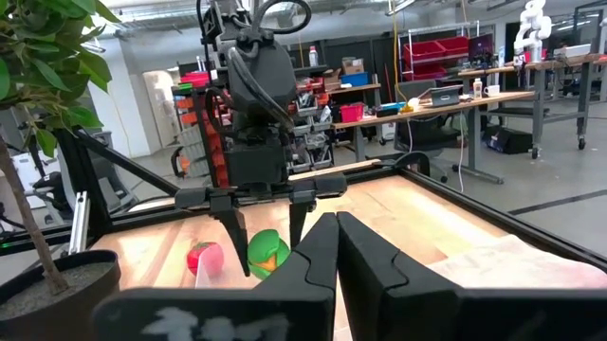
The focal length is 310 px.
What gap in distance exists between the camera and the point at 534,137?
316.7 centimetres

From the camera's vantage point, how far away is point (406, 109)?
2618 millimetres

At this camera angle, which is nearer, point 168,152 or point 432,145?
point 432,145

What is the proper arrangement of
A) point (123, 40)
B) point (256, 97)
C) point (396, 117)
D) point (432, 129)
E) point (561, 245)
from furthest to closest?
point (123, 40) → point (432, 129) → point (396, 117) → point (561, 245) → point (256, 97)

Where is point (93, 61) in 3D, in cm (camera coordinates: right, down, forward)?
(-20.6, -10.8, 29.5)

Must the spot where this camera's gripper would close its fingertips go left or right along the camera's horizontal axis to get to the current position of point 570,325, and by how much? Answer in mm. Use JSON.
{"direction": "right", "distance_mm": 20}

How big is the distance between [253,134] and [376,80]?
12.625ft

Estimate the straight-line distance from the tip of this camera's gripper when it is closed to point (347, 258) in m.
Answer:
0.027

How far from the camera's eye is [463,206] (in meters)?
0.553

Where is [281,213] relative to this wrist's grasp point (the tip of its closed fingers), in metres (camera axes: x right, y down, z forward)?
(-0.063, 0.072, 0.559)

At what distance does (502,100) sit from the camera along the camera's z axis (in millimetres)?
2655

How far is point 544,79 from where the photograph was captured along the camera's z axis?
122.92 inches

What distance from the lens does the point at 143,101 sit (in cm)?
486.9

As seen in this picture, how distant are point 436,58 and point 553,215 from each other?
2.532m

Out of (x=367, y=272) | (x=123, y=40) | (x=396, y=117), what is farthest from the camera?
(x=123, y=40)

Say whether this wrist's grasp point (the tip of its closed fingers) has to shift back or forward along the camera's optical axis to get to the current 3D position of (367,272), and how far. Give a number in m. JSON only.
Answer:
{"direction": "back", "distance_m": 0.041}

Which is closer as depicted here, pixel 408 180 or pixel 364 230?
pixel 364 230

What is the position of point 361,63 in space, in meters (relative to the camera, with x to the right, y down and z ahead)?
(0.712, -1.365, 3.864)

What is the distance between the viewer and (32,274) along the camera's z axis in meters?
0.358

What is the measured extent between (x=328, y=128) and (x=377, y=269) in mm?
2290

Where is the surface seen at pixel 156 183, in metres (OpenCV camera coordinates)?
(-0.340, 0.026, 0.694)

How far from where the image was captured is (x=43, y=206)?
2.744 m

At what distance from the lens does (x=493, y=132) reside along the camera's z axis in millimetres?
3654

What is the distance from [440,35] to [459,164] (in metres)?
2.510

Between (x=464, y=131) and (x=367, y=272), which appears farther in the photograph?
(x=464, y=131)

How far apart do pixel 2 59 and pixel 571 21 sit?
18.200 feet

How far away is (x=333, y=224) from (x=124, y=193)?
3.404m
